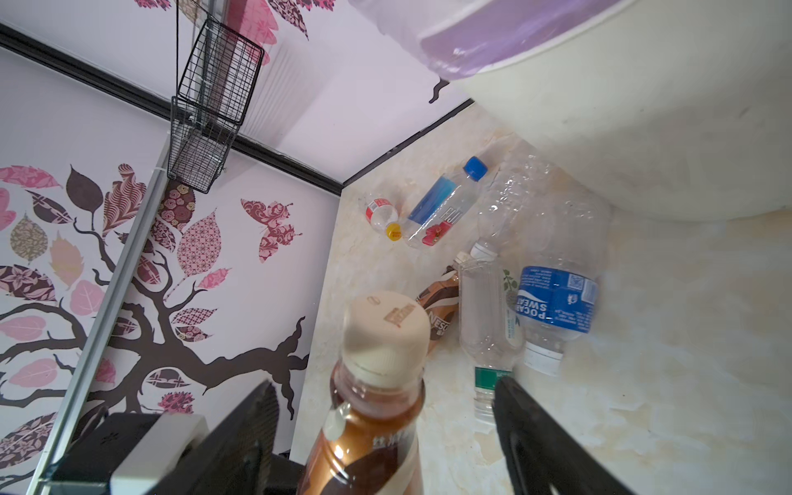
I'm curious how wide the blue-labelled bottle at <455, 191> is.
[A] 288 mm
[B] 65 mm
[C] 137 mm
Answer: [B] 65 mm
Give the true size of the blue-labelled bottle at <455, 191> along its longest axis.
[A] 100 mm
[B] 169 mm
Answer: [B] 169 mm
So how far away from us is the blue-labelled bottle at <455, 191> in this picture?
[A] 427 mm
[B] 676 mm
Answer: [A] 427 mm
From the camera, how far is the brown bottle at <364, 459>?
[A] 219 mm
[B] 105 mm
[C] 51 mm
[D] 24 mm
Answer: [B] 105 mm
